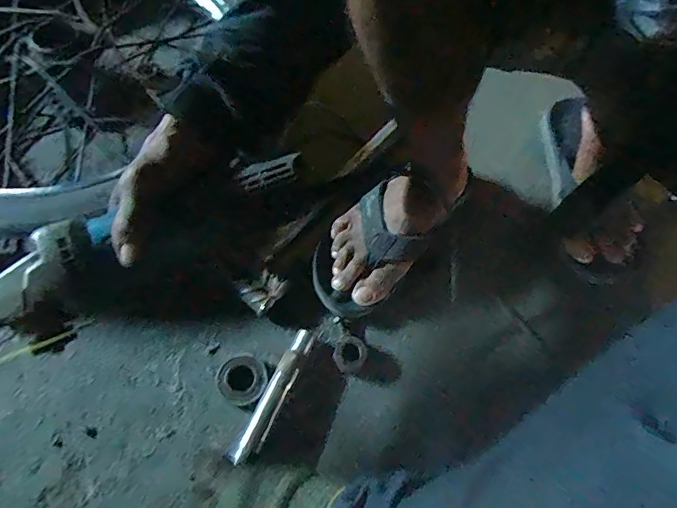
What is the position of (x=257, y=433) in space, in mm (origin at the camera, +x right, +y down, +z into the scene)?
(-75, 166, 409)

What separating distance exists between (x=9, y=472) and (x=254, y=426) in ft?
0.747

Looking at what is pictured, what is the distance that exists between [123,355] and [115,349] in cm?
1.2

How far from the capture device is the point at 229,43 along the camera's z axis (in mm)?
328

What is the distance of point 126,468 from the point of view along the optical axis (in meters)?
0.412

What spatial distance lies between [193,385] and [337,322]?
160 millimetres

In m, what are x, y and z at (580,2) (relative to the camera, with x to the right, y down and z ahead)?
(0.229, -0.237, 0.419)

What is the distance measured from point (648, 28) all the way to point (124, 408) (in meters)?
0.488

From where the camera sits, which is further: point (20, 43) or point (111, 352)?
point (20, 43)

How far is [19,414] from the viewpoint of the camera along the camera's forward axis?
430 mm

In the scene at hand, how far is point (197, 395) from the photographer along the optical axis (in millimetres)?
445

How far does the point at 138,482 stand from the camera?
1.329 ft

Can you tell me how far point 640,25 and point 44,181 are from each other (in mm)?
606

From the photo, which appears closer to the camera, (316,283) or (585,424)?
(585,424)

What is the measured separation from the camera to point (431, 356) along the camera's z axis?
0.477 m

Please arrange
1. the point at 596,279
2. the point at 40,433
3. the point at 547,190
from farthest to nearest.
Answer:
the point at 547,190
the point at 596,279
the point at 40,433

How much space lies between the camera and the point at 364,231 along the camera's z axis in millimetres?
487

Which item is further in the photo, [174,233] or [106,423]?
[174,233]

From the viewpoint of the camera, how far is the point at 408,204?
47.2cm

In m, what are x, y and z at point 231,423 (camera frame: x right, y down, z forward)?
(-0.104, 0.166, 0.433)

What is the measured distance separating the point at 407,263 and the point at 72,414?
1.204ft

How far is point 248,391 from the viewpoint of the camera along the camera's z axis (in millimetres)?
433

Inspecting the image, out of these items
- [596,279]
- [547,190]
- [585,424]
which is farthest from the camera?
[547,190]
